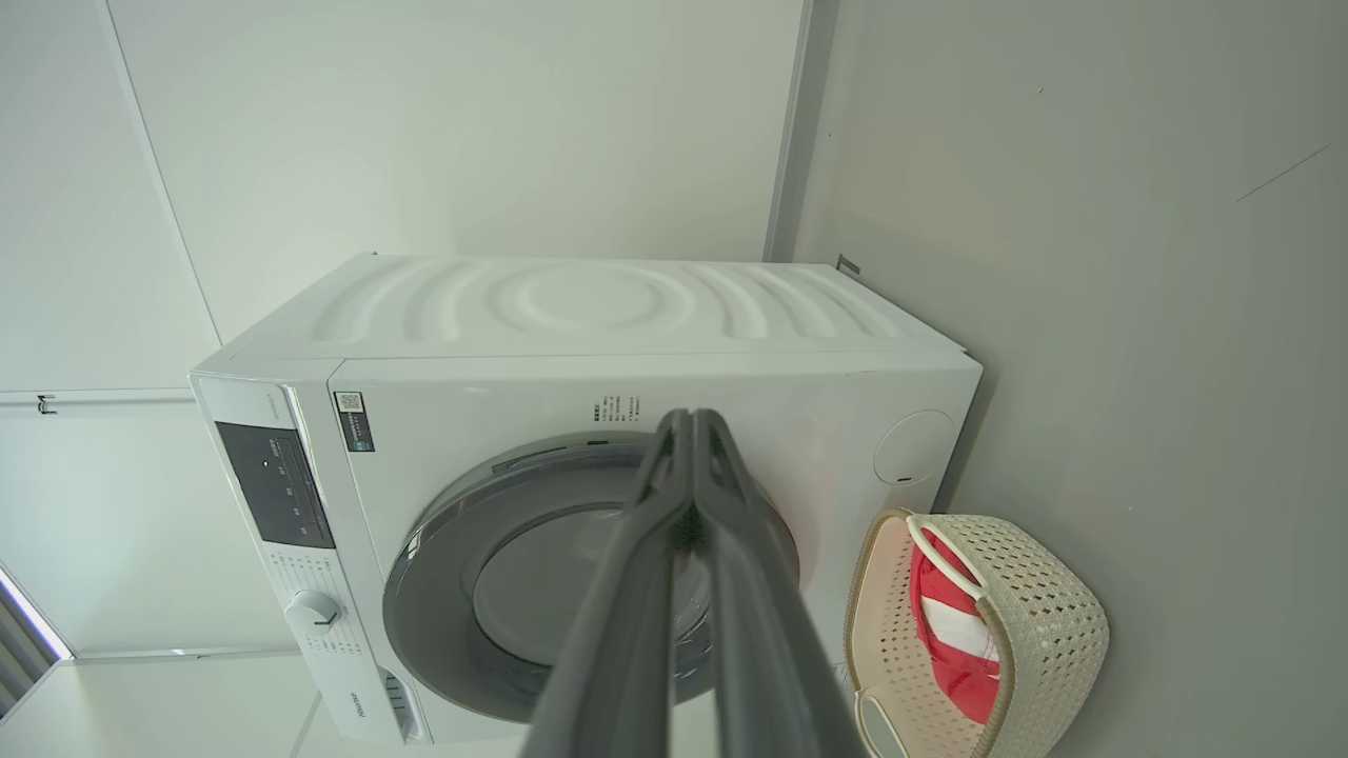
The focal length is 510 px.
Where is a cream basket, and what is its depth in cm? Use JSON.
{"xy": [1041, 609], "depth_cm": 45.2}
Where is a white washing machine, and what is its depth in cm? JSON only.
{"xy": [437, 403], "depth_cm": 47.3}
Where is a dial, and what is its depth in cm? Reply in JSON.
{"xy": [311, 612], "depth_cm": 55.6}
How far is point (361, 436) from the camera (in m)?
0.471
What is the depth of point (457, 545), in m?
0.526
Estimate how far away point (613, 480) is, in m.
0.502
